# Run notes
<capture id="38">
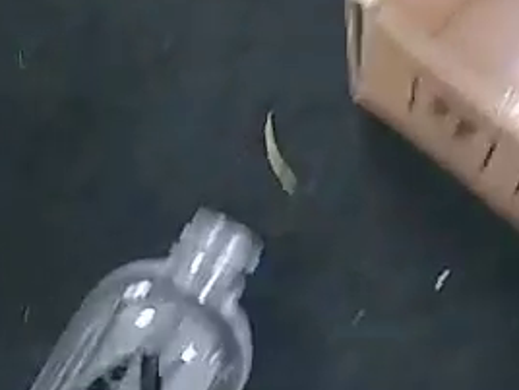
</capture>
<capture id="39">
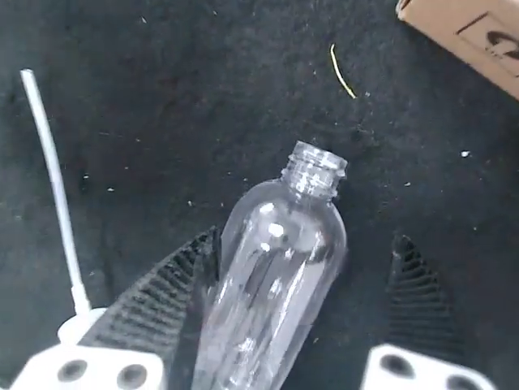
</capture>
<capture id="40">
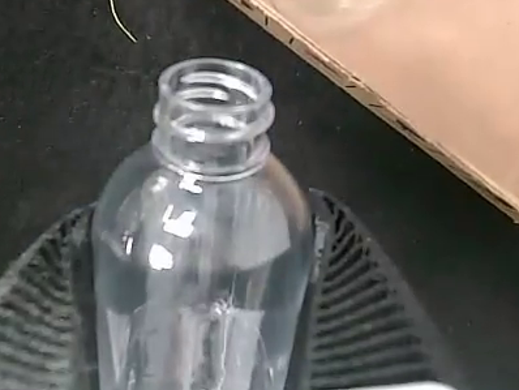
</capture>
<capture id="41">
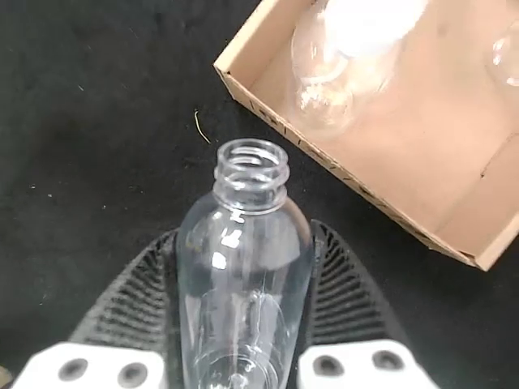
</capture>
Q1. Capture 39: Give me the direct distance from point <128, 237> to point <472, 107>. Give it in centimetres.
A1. 14.5 cm.

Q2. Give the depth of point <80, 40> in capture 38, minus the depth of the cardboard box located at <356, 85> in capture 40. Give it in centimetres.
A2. 8.1 cm.

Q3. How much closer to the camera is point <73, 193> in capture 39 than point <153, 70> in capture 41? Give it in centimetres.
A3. 6.1 cm.

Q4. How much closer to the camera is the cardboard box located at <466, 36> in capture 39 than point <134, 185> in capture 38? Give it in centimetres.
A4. 12.3 cm.

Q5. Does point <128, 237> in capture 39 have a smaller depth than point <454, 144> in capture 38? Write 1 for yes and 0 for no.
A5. 1

